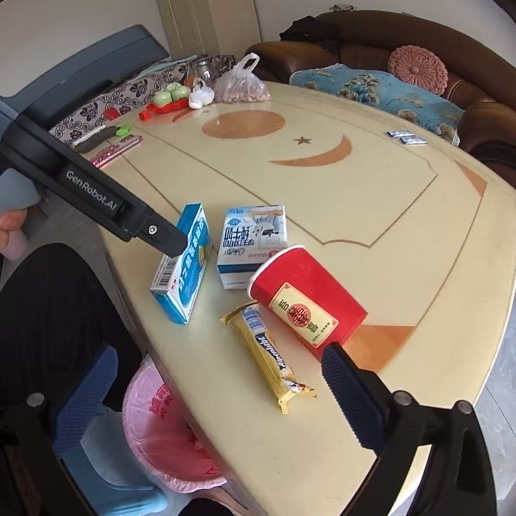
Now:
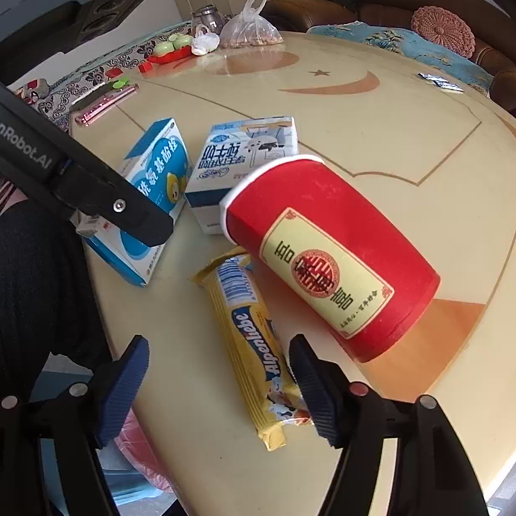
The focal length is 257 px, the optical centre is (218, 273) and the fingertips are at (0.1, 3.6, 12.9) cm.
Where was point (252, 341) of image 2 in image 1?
[269, 350]
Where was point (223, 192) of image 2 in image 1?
[243, 267]
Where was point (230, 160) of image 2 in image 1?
[244, 241]
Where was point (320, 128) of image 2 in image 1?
[301, 202]
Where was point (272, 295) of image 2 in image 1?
[275, 326]
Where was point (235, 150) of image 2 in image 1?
[246, 234]
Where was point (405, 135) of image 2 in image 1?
[366, 203]
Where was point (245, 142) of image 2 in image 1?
[252, 227]
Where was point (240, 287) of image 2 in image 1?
[257, 322]
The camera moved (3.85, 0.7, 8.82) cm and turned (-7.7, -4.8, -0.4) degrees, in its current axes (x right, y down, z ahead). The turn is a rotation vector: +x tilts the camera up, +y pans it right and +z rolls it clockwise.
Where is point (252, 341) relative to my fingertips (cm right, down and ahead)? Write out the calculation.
Match in image 1: (269, 350)
Lens distortion: too large to triangulate
Depth by eye ≈ 10.6 cm
Right of the camera = (x - centre x) · depth / focal length = (252 - 218) · 10.6 / 257 = 1.4 cm
Down from the camera = (y - centre y) · depth / focal length = (341 - 273) · 10.6 / 257 = 2.8 cm
Offset = (right, down, depth) - fingertips = (1.4, 2.8, 10.6) - (0.1, 3.6, 12.9) = (1.3, -0.8, -2.3) cm
Would the fingertips close on that exact spot? maybe
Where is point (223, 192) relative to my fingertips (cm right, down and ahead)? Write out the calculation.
Match in image 1: (243, 267)
Lens distortion: small
With the camera's turn undone = (243, 267) rotated by (7.7, 4.8, 0.4) degrees = (266, 232)
Shift in x = 266 - 223 = 43 px
Pixels from centre = 266 - 218 = 48 px
Depth = (focal length · move right - pixels from centre · move ahead) / shift = (257 · 3.85 - 48 · 8.82) / 43 = (989.45 - 423.36) / 43 = 566.09 / 43 = 13.2 cm
Right of the camera ≈ 0.2 cm
Down from the camera ≈ -4.3 cm
Offset = (right, down, depth) - fingertips = (0.2, -4.3, 13.2) - (0.1, 3.6, 12.9) = (0.1, -7.9, 0.3) cm
Would the fingertips close on that exact spot? no
